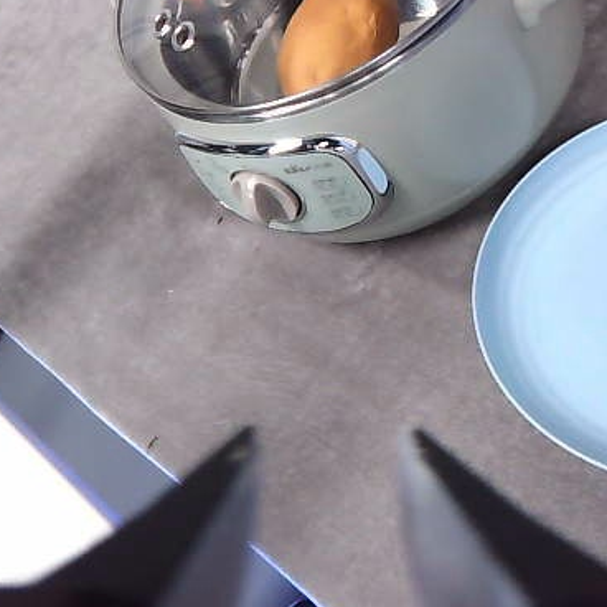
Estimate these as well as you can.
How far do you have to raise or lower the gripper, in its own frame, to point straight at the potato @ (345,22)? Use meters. 0.067 m up
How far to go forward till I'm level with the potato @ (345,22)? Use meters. 0.306 m
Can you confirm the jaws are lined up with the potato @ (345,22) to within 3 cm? no
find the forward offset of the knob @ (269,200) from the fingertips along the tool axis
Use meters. 0.261 m
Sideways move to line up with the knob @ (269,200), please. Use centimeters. 3.1 cm left
